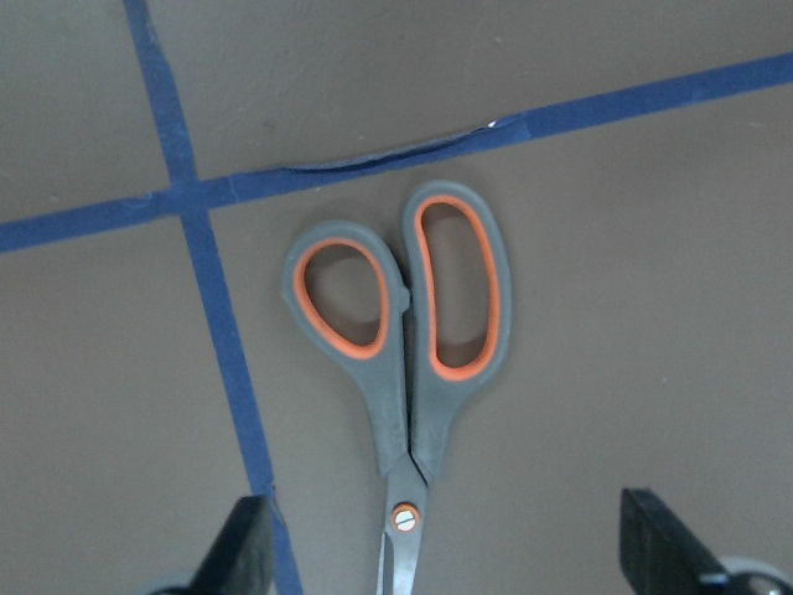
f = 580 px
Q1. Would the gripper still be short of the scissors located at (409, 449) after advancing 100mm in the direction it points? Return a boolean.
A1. false

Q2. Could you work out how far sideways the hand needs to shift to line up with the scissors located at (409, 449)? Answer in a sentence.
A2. The TCP must translate sideways to align with the scissors located at (409, 449), by 9mm to the left.

